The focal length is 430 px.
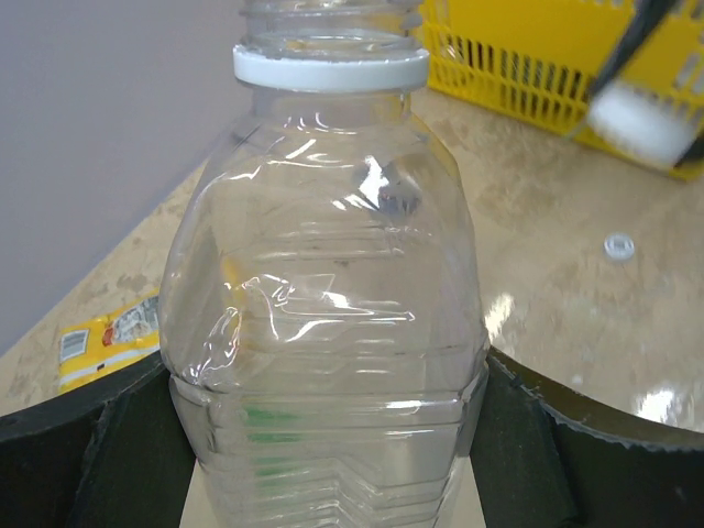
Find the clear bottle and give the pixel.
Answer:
(325,331)

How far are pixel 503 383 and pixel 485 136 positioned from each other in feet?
1.792

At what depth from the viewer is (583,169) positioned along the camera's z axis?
52.6cm

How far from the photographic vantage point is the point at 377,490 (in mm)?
102

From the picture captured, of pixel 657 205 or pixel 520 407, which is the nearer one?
pixel 520 407

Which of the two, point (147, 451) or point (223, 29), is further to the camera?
point (223, 29)

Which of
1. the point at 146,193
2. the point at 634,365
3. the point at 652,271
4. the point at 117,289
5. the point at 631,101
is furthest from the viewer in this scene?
the point at 146,193

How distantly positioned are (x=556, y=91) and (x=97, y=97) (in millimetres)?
554

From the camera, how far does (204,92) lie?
2.062ft

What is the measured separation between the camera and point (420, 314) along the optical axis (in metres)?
0.091

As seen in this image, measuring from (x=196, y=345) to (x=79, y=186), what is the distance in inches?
22.56

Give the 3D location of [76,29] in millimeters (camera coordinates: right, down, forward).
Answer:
(-317, -267, 476)

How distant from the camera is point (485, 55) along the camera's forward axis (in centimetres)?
52.6

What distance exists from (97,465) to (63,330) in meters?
0.547

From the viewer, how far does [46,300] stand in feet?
1.888

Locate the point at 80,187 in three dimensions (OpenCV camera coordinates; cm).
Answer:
(-36.0, -10.4, 55.0)

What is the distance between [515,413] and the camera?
0.091m

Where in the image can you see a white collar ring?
(331, 68)

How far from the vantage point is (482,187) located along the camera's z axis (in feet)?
1.779
